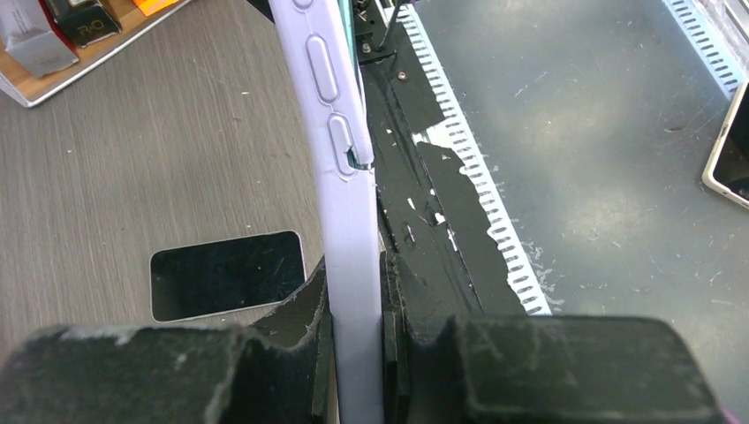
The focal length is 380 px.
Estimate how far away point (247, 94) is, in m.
0.44
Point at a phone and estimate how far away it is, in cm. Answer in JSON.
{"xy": [219, 277], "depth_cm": 37.0}
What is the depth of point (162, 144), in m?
0.41
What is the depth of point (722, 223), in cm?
42.6
